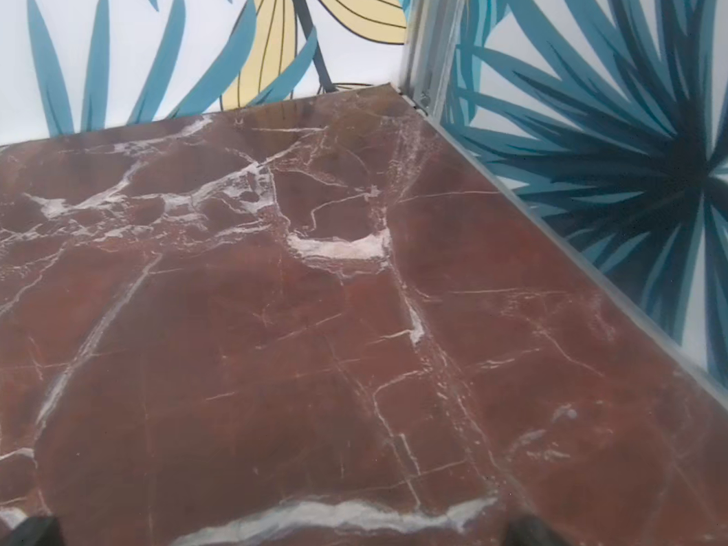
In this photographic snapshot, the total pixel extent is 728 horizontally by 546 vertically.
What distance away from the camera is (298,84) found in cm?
45.8

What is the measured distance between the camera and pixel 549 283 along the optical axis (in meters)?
0.293

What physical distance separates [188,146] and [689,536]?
1.178ft

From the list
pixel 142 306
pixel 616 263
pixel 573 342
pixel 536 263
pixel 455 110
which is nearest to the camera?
pixel 142 306

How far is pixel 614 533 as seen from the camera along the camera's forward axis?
7.89 inches

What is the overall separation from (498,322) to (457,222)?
0.263ft

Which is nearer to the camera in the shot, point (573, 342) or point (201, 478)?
point (201, 478)

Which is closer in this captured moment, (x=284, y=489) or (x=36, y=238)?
(x=284, y=489)

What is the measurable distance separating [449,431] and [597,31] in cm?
27.2

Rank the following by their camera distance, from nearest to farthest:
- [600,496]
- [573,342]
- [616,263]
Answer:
[600,496] < [573,342] < [616,263]

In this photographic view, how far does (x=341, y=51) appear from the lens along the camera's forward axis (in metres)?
0.459

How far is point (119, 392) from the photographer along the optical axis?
20.6 cm

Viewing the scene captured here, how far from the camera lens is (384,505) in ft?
0.632

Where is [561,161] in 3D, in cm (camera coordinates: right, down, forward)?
(14.5, -7.9, 38.9)

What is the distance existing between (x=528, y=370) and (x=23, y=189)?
0.344m

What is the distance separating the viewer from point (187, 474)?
0.186m

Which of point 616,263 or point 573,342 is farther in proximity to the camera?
point 616,263

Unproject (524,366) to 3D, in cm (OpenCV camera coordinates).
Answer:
(7.7, 4.3, 25.0)

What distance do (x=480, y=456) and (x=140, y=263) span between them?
0.207 m

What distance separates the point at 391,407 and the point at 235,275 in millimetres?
114

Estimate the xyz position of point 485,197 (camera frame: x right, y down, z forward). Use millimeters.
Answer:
(81, -50, 347)

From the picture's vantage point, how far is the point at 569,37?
14.21 inches

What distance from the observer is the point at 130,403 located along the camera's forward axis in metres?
0.204
